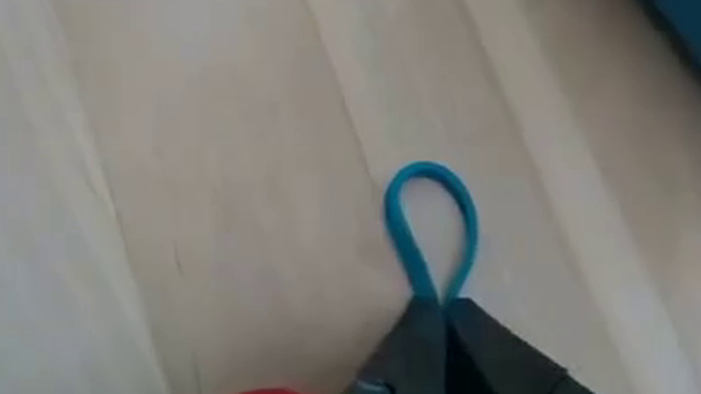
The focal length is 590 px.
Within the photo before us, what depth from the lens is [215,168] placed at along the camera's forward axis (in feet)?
0.38

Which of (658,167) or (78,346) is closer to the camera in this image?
(78,346)

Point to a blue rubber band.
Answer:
[430, 232]

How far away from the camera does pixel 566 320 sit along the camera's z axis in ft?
0.38

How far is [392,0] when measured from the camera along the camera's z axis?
0.13 meters

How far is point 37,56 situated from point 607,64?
4.75 inches

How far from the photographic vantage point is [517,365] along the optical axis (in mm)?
76

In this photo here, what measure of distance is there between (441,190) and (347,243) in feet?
0.07

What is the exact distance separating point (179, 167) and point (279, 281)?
0.096 feet

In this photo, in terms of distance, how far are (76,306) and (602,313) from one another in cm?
10.2

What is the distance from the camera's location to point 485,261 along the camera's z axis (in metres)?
0.12

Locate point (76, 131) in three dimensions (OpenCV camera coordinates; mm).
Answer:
(-52, -12, 116)

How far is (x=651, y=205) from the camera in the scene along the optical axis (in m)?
0.12

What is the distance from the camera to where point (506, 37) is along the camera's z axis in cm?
13.2

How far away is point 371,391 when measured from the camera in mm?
69

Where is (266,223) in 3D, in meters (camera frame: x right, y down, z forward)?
(-0.016, 0.005, 0.115)

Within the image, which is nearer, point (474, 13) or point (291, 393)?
point (291, 393)
